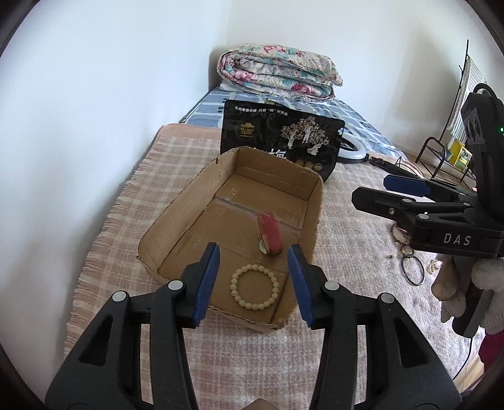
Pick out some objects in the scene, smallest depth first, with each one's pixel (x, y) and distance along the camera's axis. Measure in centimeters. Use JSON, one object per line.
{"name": "beige bead bracelet", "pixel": [235, 276], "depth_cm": 22.4}
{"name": "red object", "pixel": [270, 230], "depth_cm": 25.6}
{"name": "cardboard box", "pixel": [221, 205], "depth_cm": 31.4}
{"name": "black plastic pouch", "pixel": [313, 141], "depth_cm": 35.9}
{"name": "folded floral quilt", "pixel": [280, 70], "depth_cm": 92.5}

